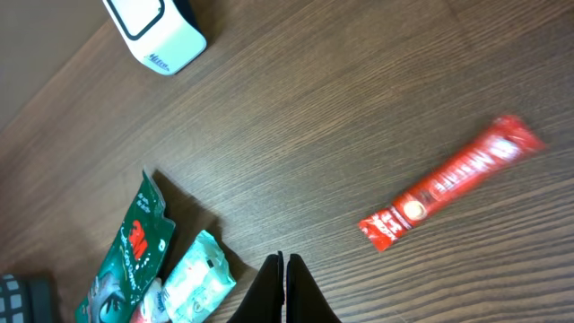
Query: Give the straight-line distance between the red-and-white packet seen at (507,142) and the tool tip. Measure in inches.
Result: ~8.9 inches
